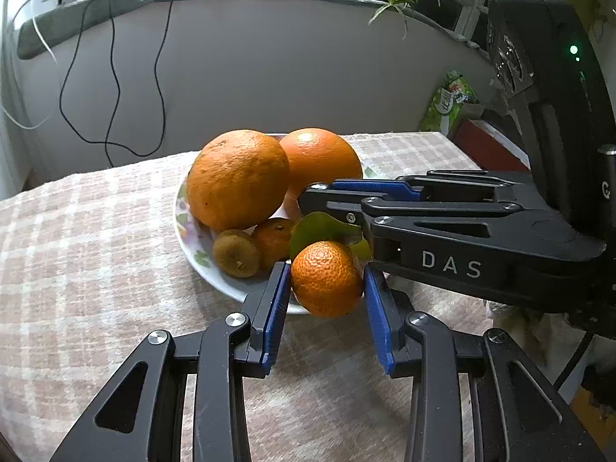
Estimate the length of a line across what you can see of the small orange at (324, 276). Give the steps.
Real size ≈ 3.5 cm
Endpoints: (313, 243), (337, 316)
Apparent size = √((337 - 313)² + (316 - 243)²) = 77 px
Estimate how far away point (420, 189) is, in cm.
14.6
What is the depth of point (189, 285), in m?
0.160
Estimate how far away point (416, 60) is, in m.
0.666
